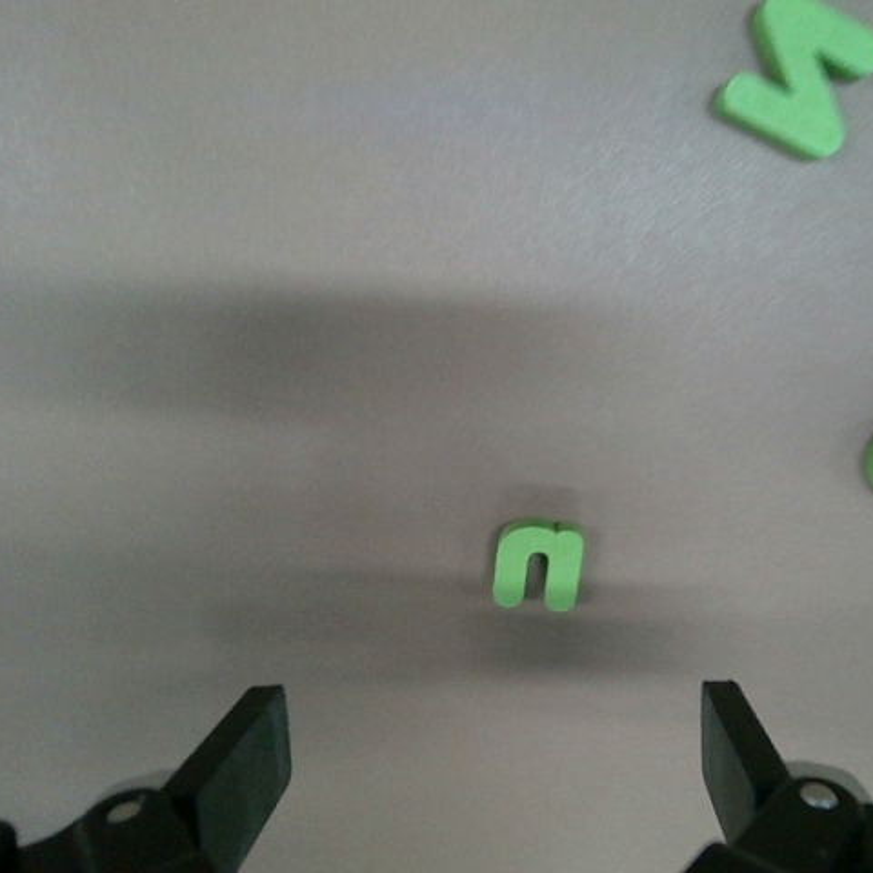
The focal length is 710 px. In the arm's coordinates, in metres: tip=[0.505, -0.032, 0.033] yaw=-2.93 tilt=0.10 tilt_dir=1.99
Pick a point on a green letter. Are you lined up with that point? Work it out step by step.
Green letter: pixel (510, 568)
Where the gripper would land: (499, 618)
Error right in the image ≈ 0.004 m
Error up in the image ≈ 0.019 m
Image right, in the arm's axes = (cos(yaw), sin(yaw)) = (cos(-2.93), sin(-2.93)) = (-0.978, -0.210)
Image up, in the arm's axes = (-sin(yaw), cos(yaw)) = (0.210, -0.978)
Move = error right × image right + error up × image up = 0.004 × (-0.978, -0.210) + 0.019 × (0.210, -0.978) = (0.000, -0.019) m
Target = tip + move = (0.505, -0.032) + (0.000, -0.019) = (0.505, -0.051) m
Distance to move = √(0.000² + (-0.019)²) = 0.019 m
Lined up (within 0.02 m)? 0.019 < 0.02, so yes
